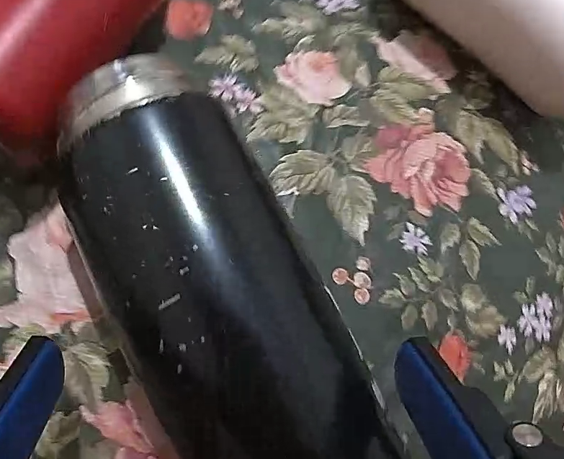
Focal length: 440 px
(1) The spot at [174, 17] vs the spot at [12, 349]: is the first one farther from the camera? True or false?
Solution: True
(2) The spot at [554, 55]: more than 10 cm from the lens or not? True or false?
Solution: True
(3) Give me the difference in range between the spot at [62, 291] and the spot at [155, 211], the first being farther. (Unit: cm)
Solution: Roughly 4.2 cm
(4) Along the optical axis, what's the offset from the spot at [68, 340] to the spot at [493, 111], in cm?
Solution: Roughly 9.0 cm
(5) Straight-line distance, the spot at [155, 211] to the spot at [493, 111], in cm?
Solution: Roughly 21.2 cm
